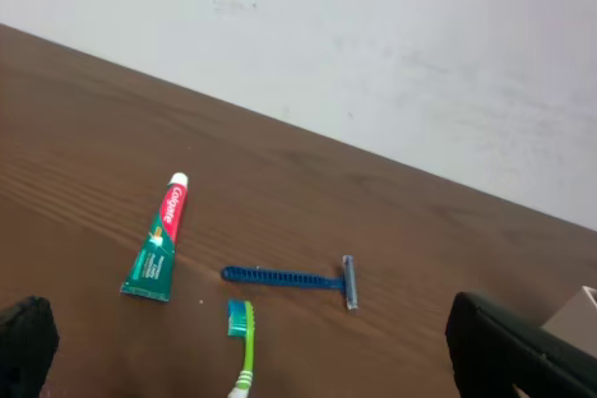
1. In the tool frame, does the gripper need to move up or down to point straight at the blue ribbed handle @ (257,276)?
down
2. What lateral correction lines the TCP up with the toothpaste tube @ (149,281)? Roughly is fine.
7 centimetres left
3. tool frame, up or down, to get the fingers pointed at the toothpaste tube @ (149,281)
down
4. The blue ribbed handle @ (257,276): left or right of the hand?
right
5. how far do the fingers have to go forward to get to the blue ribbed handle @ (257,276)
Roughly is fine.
roughly 19 centimetres
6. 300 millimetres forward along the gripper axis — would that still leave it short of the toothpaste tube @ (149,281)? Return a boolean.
false
